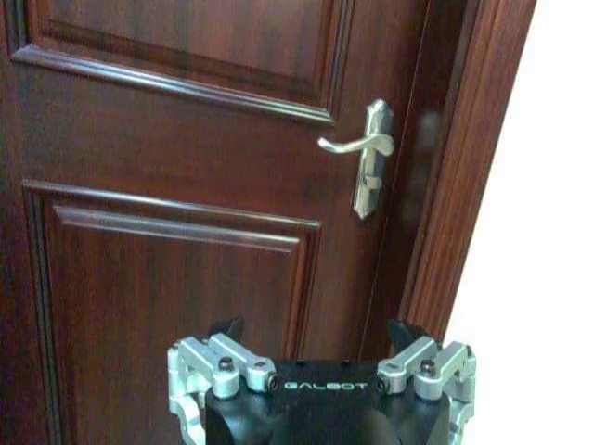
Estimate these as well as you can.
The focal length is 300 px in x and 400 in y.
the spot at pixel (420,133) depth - 473 mm
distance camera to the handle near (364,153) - 506 mm
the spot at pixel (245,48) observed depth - 453 mm
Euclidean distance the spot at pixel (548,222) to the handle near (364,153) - 310 mm
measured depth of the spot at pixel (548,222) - 494 mm
